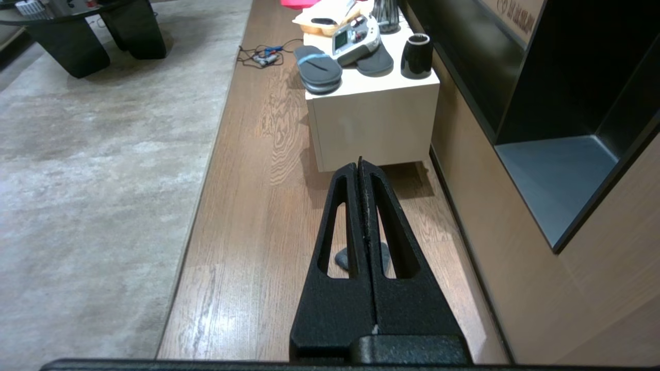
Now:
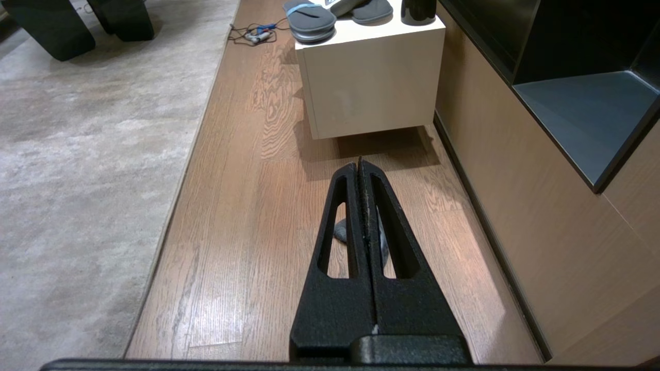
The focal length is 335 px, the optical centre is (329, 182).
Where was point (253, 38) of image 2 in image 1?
[261, 61]
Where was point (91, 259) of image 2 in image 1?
[117, 279]
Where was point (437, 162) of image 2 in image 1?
[431, 193]
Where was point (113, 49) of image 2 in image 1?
[127, 67]
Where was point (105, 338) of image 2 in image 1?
[134, 354]
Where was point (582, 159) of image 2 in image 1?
[547, 222]
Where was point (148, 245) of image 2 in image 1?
[168, 266]
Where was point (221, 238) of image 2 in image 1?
[235, 262]
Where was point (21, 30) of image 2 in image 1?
[37, 44]
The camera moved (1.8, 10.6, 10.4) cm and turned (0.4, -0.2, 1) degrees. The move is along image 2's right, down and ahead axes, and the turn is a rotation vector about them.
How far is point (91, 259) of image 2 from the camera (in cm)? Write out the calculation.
Match in image 1: (117, 279)
Lens distortion: small
Without the rotation = (117, 279) rotated by (-0.4, 0.2, -1) degrees = (120, 285)
Shift in x = 120 - 91 = 29 px
Pixels from centre = 120 - 329 = -209 px
Depth = (focal length × move right - pixels from centre × move ahead) / shift = (335 × 1.8 - (-209) × 10.4) / 29 = (603 - (-2173.6)) / 29 = 2776.6 / 29 = 95.7 cm
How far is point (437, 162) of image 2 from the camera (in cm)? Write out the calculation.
Match in image 1: (431, 193)
Lens distortion: small
Without the rotation = (431, 193) rotated by (-0.4, 0.2, -1) degrees = (433, 194)
Shift in y = 194 - 162 = 32 px
Pixels from centre = 194 - 182 = 12 px
Depth = (focal length × move down - pixels from centre × move ahead) / shift = (335 × 10.6 - 12 × 10.4) / 32 = (3551 - 124.8) / 32 = 3426.2 / 32 = 107.1 cm
